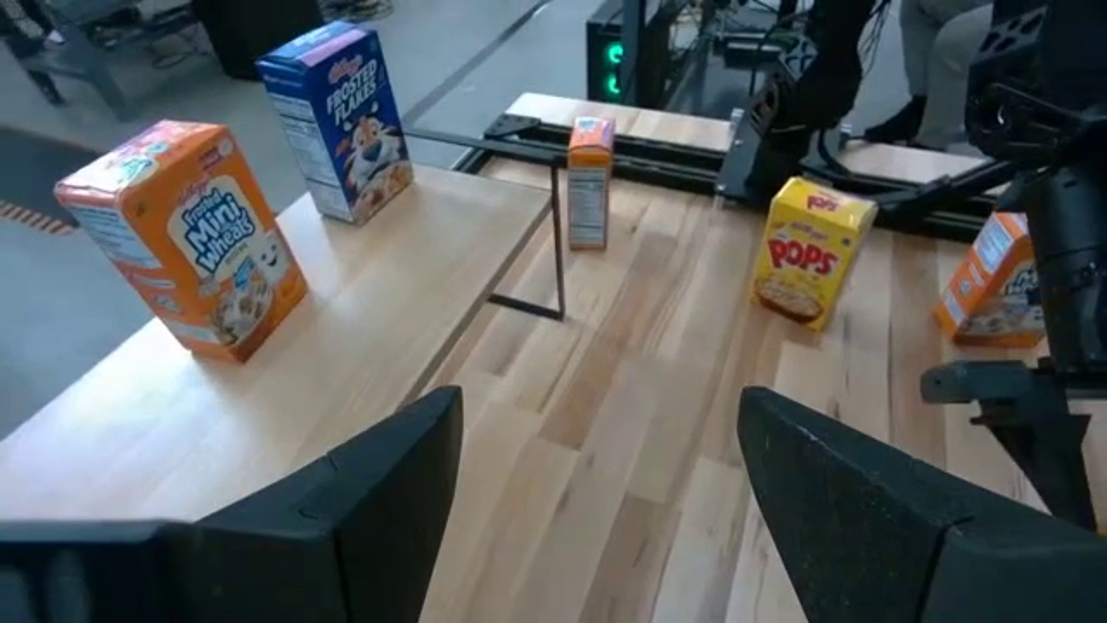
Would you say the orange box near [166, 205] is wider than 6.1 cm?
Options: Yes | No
Yes

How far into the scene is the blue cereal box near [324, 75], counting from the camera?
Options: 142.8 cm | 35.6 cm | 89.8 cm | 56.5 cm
35.6 cm

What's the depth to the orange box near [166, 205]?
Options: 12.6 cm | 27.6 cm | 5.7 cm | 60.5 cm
27.6 cm

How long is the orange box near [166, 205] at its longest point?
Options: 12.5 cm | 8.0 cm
12.5 cm

